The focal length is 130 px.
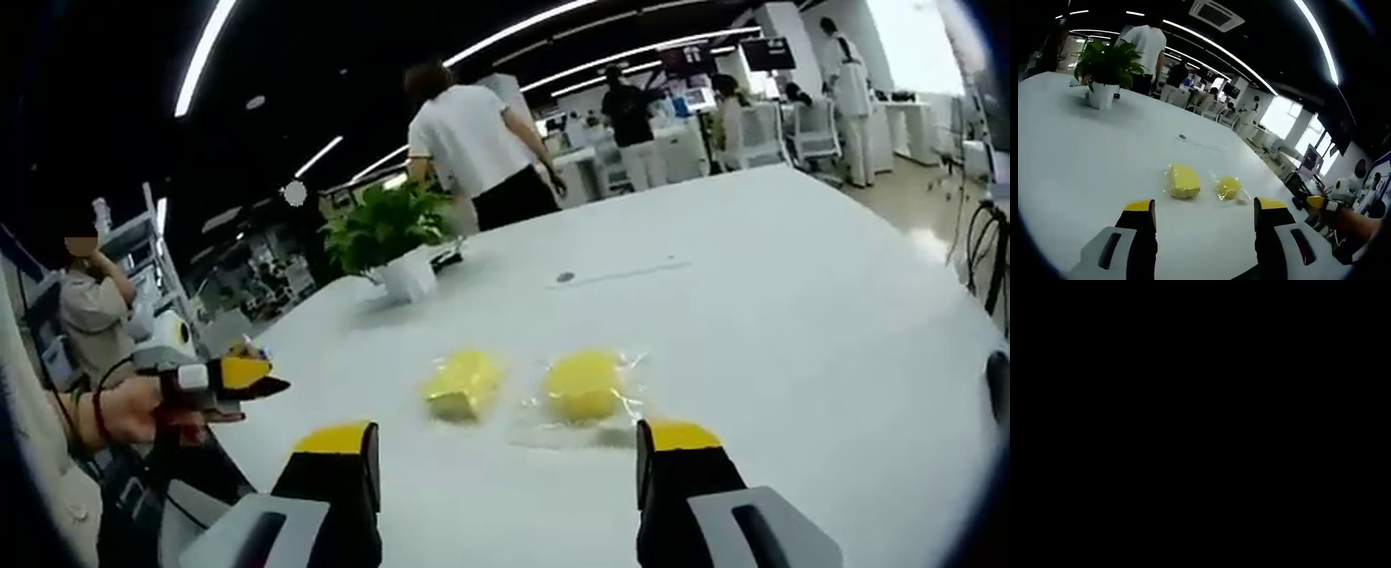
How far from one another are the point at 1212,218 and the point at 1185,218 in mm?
76

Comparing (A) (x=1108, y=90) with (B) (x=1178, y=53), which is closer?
(A) (x=1108, y=90)

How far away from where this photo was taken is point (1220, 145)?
2.602 feet

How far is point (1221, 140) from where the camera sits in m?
0.879

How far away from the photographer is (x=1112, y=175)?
24.3 centimetres

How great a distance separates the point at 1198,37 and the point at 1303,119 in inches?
206.41

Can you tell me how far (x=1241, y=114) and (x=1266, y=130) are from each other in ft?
7.307

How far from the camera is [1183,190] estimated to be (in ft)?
0.958

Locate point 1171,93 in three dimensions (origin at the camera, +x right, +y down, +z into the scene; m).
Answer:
(-0.762, -1.064, 2.705)

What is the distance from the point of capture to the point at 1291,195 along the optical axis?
0.625 m

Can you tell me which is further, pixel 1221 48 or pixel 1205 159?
pixel 1221 48

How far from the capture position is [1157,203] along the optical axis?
25.3 centimetres

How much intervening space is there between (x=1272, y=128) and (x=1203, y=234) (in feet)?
18.576

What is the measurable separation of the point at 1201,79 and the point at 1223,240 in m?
3.692

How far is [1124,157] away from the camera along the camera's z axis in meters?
0.314

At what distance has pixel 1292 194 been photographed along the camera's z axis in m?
0.647

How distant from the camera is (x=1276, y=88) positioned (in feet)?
14.660

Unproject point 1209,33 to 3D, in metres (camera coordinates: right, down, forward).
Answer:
(0.152, -3.306, 2.883)

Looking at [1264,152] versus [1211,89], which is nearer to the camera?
[1211,89]

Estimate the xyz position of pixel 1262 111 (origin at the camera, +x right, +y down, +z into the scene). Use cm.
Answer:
(281.9, -138.1, 557.0)

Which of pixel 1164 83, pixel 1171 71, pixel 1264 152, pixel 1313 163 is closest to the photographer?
pixel 1313 163

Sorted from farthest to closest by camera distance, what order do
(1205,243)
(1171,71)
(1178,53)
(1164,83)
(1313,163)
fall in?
(1178,53), (1164,83), (1171,71), (1313,163), (1205,243)

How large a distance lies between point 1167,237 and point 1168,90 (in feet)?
9.464
